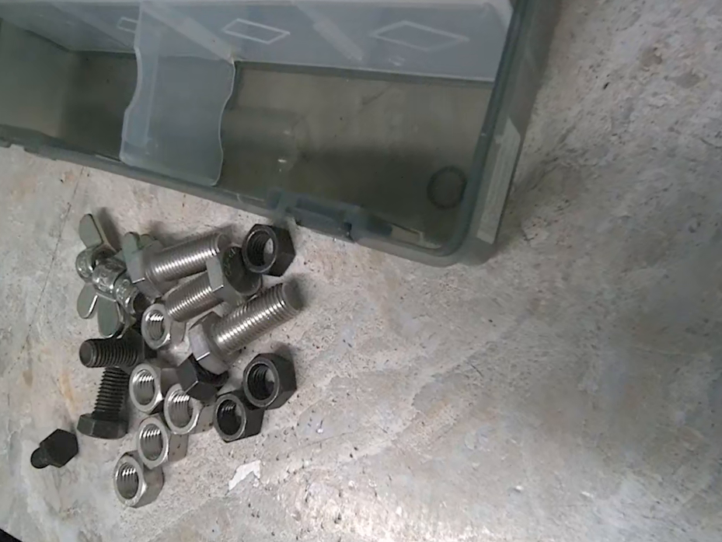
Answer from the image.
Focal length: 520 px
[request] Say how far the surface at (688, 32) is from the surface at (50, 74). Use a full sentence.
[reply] The estimated distance from the surface at (50, 74) to the surface at (688, 32) is 32.8 cm.
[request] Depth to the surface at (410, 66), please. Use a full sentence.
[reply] From the viewpoint of this photo, the surface at (410, 66) is 20.6 cm away.
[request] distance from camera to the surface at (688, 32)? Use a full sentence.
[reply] In this image, the depth of the surface at (688, 32) is roughly 17.4 cm.
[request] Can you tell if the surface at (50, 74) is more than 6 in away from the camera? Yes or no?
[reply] Yes.
